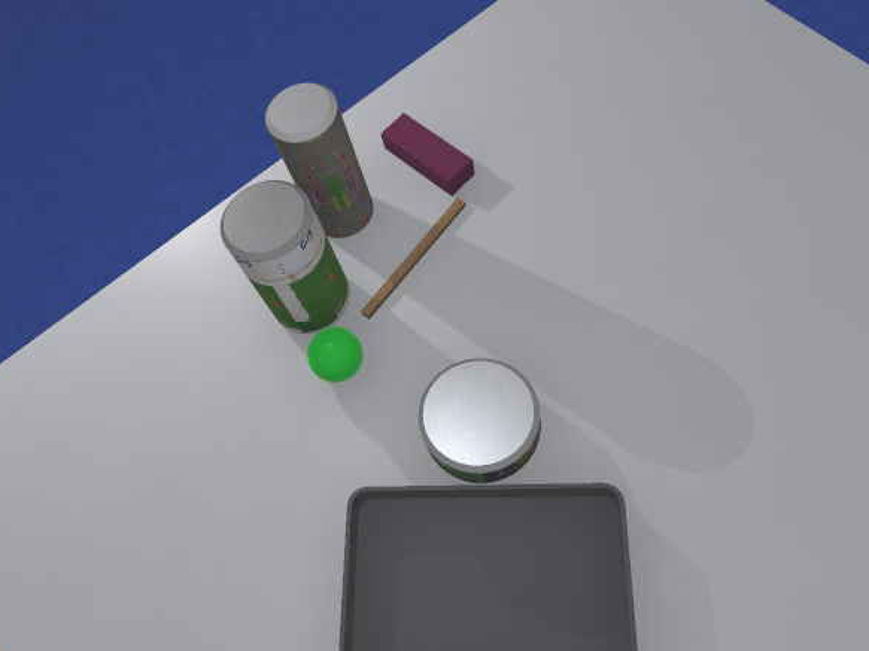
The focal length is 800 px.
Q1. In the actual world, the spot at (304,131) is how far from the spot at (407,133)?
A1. 15 cm

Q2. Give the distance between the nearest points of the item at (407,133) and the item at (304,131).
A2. 4 cm

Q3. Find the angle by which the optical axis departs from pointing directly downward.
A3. 27 degrees

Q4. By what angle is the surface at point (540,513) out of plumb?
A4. 90 degrees

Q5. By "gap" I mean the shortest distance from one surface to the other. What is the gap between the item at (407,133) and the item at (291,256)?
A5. 11 cm

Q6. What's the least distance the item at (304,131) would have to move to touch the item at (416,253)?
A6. 5 cm

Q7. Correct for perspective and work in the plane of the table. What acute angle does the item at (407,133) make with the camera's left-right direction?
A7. 44 degrees

